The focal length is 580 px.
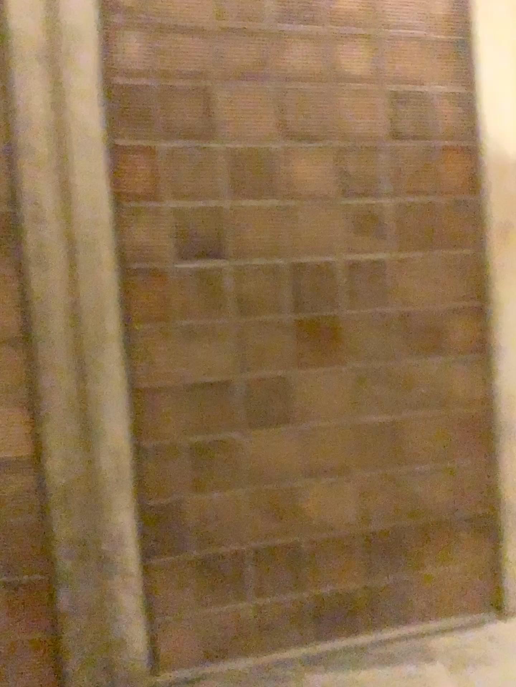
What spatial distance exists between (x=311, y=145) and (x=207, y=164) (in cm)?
49

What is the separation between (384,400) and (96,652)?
1661 mm

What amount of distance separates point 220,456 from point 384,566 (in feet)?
3.17

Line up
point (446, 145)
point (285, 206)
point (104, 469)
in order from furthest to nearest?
point (446, 145), point (285, 206), point (104, 469)

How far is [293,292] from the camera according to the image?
8.52 ft

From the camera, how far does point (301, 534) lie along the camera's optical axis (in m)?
2.64

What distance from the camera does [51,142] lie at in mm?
2328

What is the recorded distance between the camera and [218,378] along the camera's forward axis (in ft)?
8.30

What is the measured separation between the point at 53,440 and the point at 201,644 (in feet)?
3.65

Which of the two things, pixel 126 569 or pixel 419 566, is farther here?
pixel 419 566

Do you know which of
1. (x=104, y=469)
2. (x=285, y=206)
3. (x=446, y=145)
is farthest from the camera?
(x=446, y=145)

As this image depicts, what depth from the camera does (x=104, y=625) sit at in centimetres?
244

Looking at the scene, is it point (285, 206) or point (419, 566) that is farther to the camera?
point (419, 566)

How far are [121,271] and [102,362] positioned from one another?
0.39 metres

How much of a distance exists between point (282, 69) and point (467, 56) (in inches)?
36.6

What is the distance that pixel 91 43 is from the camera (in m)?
2.34

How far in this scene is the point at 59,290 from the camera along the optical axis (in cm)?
235

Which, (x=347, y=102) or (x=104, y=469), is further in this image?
(x=347, y=102)

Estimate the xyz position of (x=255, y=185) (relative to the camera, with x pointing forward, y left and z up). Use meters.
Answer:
(2.54, 0.02, 0.69)

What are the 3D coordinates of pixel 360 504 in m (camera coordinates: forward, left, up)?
(2.70, -0.47, -0.76)

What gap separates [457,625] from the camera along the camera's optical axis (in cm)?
278

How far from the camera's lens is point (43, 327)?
234 cm

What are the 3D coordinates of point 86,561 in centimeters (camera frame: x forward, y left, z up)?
(241, 72, -91)
